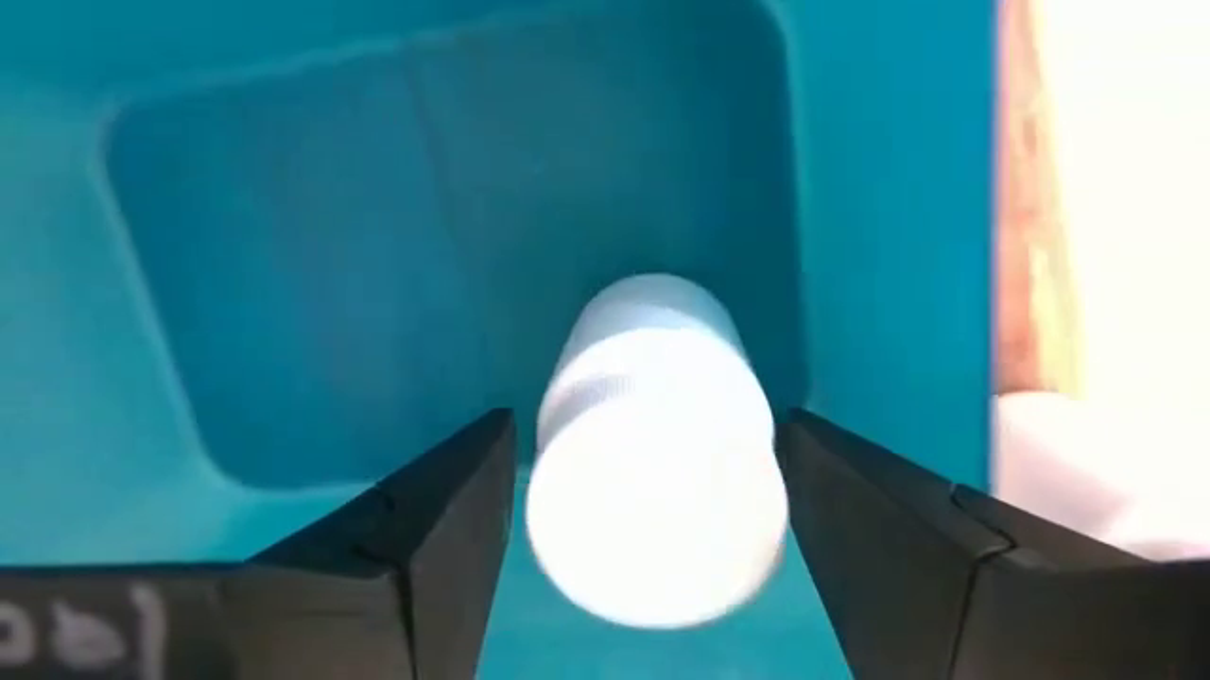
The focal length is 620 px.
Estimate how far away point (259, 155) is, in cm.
15.1
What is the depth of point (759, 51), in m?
0.134
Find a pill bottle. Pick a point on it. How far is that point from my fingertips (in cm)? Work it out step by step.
Where the fingertips would meet: at (660, 440), depth ≈ 10.9 cm
Pill bottle: at (656, 450), depth ≈ 8.0 cm
Ahead = object depth - fingertip depth = 8.0 - 10.9 = -2.9 cm
Right of the fingertips ≈ -0.3 cm
Down from the fingertips ≈ -0.4 cm
Total distance = √(ahead² + right² + down²) = √((-2.9)² + (-0.3)² + (-0.4)²) = 2.9 cm
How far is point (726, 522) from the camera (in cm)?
8.1
